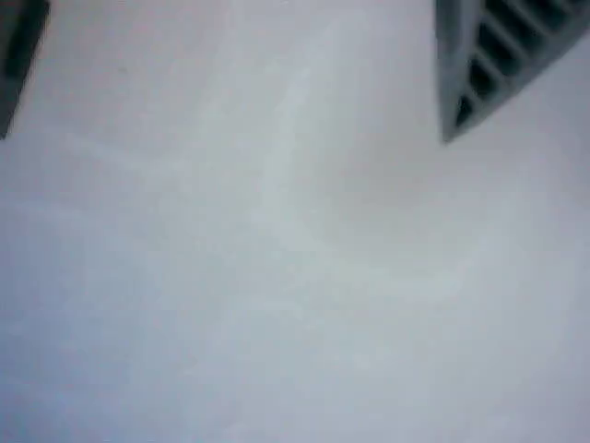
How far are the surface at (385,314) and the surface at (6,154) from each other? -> approx. 15.7 cm
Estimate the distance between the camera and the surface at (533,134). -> approx. 17.8 cm
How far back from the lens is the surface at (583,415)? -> approx. 15.5 cm
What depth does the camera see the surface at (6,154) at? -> approx. 16.0 cm
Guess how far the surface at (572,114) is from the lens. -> approx. 18.0 cm
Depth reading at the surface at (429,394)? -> approx. 15.1 cm
